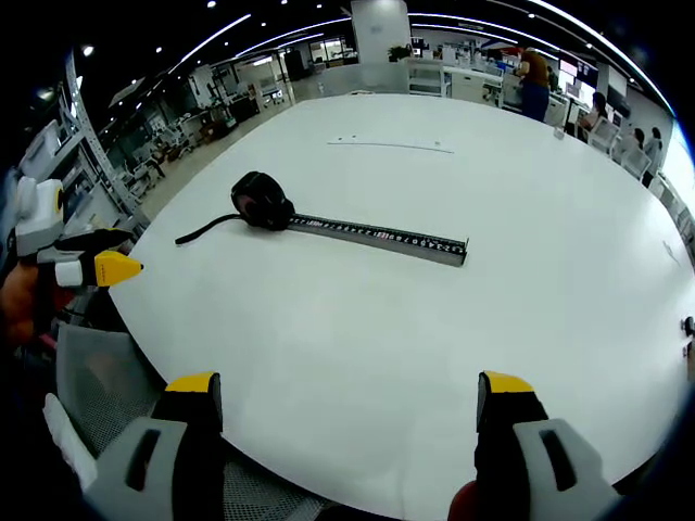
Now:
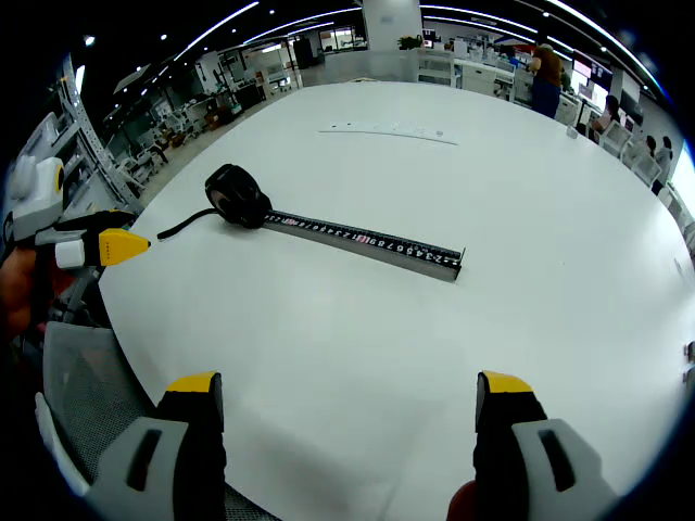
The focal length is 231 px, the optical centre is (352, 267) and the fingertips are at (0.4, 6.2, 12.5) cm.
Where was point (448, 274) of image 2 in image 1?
[456, 260]
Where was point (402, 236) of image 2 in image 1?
[415, 231]
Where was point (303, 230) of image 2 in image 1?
[327, 230]
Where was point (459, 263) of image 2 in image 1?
[465, 250]
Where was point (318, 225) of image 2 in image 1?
[341, 225]
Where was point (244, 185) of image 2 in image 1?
[272, 190]
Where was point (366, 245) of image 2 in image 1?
[386, 241]
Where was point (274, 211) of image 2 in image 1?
[297, 214]
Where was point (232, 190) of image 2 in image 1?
[261, 194]
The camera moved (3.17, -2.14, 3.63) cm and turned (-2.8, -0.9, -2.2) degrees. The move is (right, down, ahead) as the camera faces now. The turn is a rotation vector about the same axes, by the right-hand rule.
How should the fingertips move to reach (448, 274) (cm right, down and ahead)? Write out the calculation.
In image 1: (456, 260)
Lens distortion: small
Corrected for the turn = (456, 260) rotated by (2.8, 0.9, 2.2) degrees = (461, 253)
Parallax in y = 253 - 274 = -21 px
Pixels from centre = 253 - 267 = -14 px
Depth = (focal length * move down - pixels from centre * move ahead) / parallax = (231 * (-2.14) - (-14) * 3.63) / (-21) = (-494.34 - (-50.82)) / (-21) = -443.52 / (-21) = 21.1 cm
Right of the camera: about 9.4 cm
Down from the camera: about 0.6 cm
Offset = (right, down, depth) - fingertips = (9.4, 0.6, 21.1) - (0.4, 6.2, 12.5) = (9.0, -5.6, 8.6) cm
Between the fingers? no
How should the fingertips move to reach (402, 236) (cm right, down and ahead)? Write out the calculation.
In image 1: (415, 231)
Lens distortion: small
Corrected for the turn = (415, 231) rotated by (2.8, 0.9, 2.2) degrees = (421, 222)
Parallax in x = 421 - 402 = 19 px
Pixels from centre = 421 - 352 = 69 px
Depth = (focal length * move right - pixels from centre * move ahead) / parallax = (231 * 3.17 - 69 * 3.63) / 19 = (732.27 - 250.47) / 19 = 481.8 / 19 = 25.4 cm
Right of the camera: about 5.6 cm
Down from the camera: about -3.6 cm
Offset = (right, down, depth) - fingertips = (5.6, -3.6, 25.4) - (0.4, 6.2, 12.5) = (5.2, -9.8, 12.9) cm
Between the fingers? no
